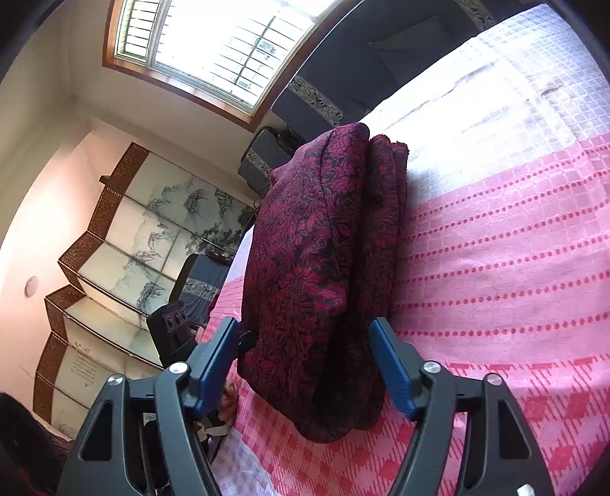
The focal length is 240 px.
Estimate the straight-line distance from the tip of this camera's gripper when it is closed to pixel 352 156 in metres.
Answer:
0.107

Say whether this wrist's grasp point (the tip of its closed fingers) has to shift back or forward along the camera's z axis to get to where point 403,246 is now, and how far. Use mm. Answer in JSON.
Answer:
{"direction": "forward", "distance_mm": 52}

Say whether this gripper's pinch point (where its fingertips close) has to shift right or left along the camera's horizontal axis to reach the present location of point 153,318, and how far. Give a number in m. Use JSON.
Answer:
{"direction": "left", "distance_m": 0.190}

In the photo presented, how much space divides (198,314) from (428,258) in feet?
5.836

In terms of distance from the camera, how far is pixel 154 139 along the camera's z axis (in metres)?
1.748

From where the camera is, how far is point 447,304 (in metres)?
0.127

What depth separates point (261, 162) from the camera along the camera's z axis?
167.9 cm

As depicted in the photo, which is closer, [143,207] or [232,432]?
[232,432]

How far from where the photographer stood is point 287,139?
151.7 cm

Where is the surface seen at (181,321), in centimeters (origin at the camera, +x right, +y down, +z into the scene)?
(-16.2, 8.1, 26.9)

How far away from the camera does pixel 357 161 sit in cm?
13.7

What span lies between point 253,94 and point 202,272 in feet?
4.940

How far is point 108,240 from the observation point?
5.281 ft

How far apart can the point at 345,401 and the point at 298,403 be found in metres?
0.028

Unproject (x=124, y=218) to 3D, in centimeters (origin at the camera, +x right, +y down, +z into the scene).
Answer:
(-168.0, -37.5, 168.1)

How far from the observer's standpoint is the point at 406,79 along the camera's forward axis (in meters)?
0.733

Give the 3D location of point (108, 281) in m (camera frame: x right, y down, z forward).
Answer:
(-1.687, 0.193, 1.478)

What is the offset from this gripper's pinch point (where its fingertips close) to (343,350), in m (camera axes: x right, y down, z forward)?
(0.022, 0.018, 0.001)

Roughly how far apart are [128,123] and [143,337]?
84.90 inches

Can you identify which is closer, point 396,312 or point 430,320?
point 430,320

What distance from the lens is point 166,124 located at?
163.2 cm

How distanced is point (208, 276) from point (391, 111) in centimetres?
170.6

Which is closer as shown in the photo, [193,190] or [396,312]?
[396,312]

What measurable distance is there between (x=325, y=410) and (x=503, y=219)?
16.8 centimetres

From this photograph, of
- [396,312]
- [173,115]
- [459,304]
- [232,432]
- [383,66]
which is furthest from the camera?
[173,115]

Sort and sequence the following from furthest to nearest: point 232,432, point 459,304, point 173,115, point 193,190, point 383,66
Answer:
point 193,190, point 173,115, point 383,66, point 232,432, point 459,304

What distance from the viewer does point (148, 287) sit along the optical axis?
1.736 m
